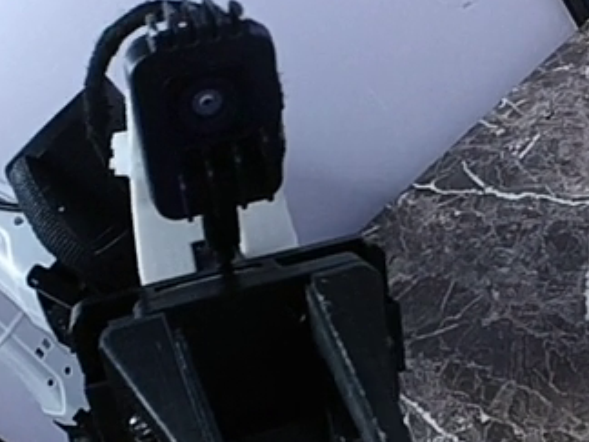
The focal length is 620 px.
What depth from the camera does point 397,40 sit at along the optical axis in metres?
0.749

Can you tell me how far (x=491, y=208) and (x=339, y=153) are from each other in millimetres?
231

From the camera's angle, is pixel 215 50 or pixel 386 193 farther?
pixel 386 193

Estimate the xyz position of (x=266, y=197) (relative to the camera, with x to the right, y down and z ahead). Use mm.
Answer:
(-7, -6, 163)

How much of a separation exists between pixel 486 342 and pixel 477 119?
0.423m

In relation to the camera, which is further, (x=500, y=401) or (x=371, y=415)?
(x=500, y=401)

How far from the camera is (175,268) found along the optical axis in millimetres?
193

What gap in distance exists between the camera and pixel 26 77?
0.646 meters

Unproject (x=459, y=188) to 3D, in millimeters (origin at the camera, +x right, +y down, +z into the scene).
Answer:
(179, -36, 662)

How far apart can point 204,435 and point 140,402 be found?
1.9 cm

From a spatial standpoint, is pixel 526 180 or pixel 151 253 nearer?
pixel 151 253

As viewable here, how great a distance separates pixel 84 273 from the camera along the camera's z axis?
266mm

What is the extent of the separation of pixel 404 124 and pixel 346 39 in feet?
0.432

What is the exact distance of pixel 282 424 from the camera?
18.7 centimetres

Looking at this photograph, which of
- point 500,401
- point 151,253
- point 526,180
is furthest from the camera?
point 526,180

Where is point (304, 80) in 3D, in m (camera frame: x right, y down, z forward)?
(0.011, -0.167, 0.731)

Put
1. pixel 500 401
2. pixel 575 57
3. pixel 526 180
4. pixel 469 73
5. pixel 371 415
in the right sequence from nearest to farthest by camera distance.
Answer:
pixel 371 415 → pixel 500 401 → pixel 526 180 → pixel 575 57 → pixel 469 73

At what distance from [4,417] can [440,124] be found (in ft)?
2.270

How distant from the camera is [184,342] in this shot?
0.511 ft

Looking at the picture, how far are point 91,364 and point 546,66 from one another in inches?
28.16

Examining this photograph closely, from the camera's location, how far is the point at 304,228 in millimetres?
773

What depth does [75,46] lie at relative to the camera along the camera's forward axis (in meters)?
0.653

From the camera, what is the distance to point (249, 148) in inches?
6.10
